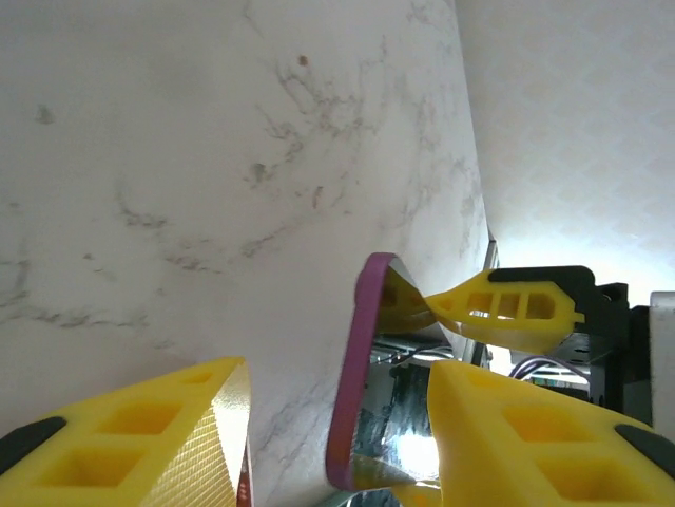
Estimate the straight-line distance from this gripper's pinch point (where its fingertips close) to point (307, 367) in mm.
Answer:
112

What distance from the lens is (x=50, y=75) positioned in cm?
10.4

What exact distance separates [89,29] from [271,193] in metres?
0.087

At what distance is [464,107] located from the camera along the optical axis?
527mm

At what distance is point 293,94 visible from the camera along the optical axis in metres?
0.197

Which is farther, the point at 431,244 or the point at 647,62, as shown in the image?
the point at 647,62

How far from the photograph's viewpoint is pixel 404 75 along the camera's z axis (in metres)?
0.334

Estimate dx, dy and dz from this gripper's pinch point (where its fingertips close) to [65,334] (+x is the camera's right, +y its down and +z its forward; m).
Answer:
(-0.071, -0.008, 0.010)

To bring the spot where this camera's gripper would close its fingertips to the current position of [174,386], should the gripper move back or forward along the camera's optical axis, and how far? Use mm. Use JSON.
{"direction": "back", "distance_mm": 20}

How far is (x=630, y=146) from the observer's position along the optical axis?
54.6 centimetres

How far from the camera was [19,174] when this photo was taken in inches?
3.84

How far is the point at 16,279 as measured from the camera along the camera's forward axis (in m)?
0.096

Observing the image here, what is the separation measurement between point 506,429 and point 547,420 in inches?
0.46

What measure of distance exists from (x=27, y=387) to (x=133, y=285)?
3.6 cm

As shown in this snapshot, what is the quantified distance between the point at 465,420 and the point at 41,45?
0.129 metres

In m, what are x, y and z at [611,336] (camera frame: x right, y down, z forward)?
(0.102, 0.031, 0.151)

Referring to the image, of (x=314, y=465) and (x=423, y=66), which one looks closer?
(x=314, y=465)

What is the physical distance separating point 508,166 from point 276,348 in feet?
1.828

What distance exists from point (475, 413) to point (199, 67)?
0.141 metres

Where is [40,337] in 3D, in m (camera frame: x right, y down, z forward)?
(-0.073, 0.021, 0.101)

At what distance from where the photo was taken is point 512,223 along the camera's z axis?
681 mm

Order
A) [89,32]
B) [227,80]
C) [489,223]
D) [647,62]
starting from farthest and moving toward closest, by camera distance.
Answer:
[489,223], [647,62], [227,80], [89,32]

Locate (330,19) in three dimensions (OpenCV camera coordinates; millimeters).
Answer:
(-3, -130, 229)

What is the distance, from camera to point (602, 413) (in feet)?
0.220

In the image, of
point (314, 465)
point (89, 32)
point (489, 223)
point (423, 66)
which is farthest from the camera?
point (489, 223)

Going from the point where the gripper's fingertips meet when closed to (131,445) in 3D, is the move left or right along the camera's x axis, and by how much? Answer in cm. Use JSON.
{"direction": "left", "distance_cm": 3.0}

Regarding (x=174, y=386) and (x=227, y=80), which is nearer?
(x=174, y=386)
